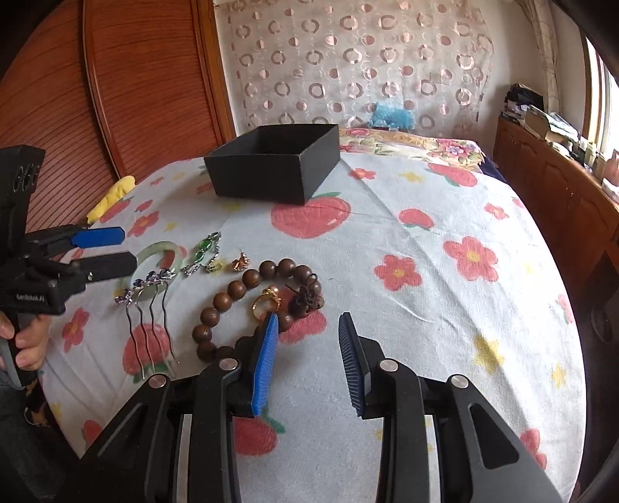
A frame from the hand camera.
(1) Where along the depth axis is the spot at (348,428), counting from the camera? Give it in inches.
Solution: 3.9 inches.
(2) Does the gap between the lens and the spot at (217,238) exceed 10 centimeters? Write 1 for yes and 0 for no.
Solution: 1
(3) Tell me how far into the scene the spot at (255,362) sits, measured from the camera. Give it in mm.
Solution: Close to 81 millimeters.
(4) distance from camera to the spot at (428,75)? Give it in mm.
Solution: Roughly 1283 millimeters from the viewpoint.
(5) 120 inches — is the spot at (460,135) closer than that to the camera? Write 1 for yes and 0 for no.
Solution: 1
